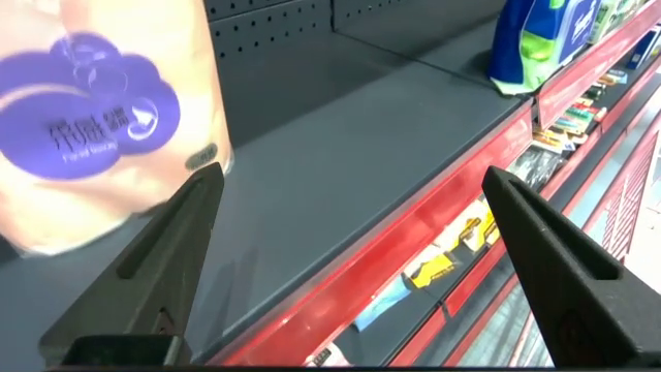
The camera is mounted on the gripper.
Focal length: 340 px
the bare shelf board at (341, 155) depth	267 mm
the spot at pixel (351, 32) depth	461 mm
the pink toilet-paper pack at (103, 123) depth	168 mm
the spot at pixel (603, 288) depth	76 mm
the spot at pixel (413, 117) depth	301 mm
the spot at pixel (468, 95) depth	326 mm
